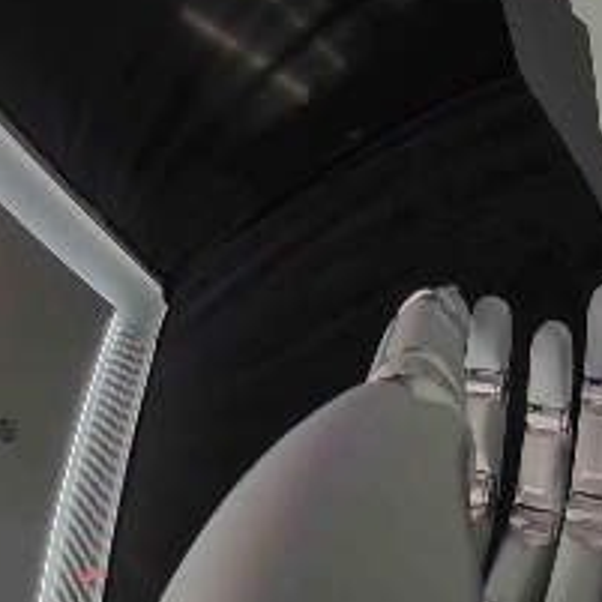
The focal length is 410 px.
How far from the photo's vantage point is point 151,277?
5.486ft

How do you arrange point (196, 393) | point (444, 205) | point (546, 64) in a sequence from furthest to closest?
point (196, 393) → point (444, 205) → point (546, 64)

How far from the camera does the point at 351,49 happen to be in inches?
41.62

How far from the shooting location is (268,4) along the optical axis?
1.006 metres

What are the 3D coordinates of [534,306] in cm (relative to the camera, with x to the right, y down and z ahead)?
(41.5, -0.3, 64.2)

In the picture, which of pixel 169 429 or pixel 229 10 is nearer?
pixel 229 10

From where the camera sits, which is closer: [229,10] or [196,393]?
[229,10]

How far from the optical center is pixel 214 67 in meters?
1.132

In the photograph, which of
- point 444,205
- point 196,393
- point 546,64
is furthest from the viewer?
point 196,393

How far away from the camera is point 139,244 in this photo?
1.611 m

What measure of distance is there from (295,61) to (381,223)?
45.7 centimetres

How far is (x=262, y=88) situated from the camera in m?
1.163

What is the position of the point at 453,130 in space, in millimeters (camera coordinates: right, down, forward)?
(391, -379, 1003)

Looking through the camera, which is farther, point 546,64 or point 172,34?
point 172,34

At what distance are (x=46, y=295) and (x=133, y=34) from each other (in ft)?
2.329

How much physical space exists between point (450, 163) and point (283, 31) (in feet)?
1.770

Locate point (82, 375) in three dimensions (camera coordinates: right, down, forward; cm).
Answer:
(-77.4, 18.1, 131.9)

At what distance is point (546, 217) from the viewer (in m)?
0.704

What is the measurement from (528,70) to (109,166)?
52.14 inches

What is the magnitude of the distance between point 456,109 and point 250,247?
761 millimetres

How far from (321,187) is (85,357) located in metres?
0.937

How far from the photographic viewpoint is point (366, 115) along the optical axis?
1.179m

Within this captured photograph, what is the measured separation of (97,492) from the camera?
4.126 ft
